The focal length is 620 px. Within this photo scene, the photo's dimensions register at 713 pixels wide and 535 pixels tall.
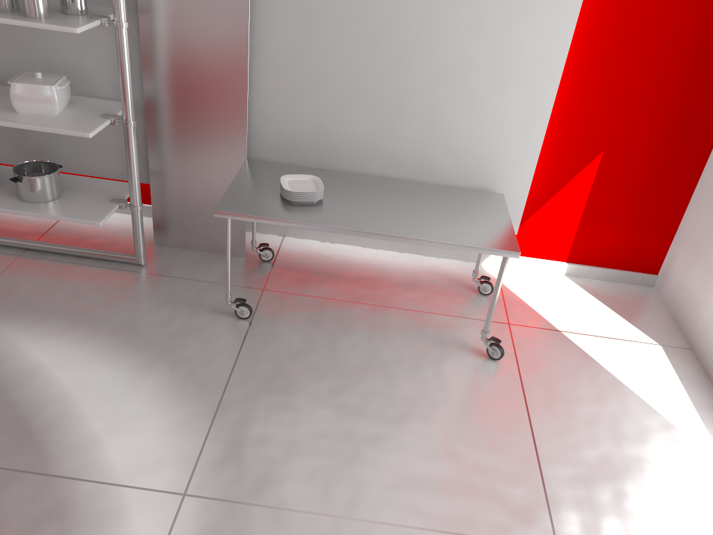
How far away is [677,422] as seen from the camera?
3.15 meters

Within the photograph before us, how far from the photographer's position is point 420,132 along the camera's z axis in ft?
11.7

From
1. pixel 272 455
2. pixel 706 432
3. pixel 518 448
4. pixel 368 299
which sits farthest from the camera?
pixel 368 299

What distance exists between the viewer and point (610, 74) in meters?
3.61

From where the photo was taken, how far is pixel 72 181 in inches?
149

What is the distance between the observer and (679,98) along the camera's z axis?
365 cm

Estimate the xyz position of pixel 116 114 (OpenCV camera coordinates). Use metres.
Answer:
(-1.32, -0.84, 3.41)

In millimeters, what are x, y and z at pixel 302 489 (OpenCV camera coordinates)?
(-223, 917, 2554)

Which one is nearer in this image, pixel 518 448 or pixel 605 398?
pixel 518 448

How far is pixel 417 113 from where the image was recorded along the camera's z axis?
3.52 metres

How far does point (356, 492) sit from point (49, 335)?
1.80 m

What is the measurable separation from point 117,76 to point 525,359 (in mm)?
2829

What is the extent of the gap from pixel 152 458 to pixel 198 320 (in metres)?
0.97

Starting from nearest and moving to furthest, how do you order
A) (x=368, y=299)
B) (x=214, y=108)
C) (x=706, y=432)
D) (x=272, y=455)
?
(x=272, y=455) → (x=706, y=432) → (x=214, y=108) → (x=368, y=299)

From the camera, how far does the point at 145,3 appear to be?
3.27m

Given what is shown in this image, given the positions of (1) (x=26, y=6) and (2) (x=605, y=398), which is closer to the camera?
(1) (x=26, y=6)

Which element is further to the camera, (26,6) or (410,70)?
(410,70)

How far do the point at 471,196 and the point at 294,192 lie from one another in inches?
41.5

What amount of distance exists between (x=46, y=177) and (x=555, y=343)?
3058 mm

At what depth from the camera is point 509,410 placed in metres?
3.09

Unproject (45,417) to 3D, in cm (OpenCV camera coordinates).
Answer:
(-137, 66, 272)

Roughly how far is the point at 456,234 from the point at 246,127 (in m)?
1.38

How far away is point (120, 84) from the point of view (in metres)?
3.24
